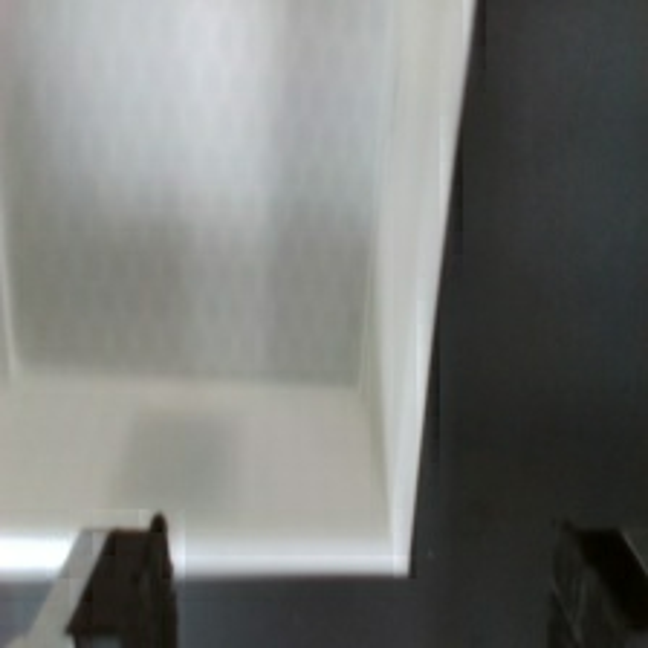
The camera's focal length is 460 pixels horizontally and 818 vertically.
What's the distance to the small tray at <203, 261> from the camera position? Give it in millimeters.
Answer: 126 millimeters
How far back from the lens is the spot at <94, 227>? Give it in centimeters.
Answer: 12.1 centimeters
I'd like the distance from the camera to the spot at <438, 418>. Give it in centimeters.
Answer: 14.4 centimeters
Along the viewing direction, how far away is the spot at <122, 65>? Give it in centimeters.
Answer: 11.3 centimeters
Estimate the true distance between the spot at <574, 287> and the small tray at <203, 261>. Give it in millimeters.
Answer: 109 millimeters
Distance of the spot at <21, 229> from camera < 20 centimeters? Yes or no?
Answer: yes
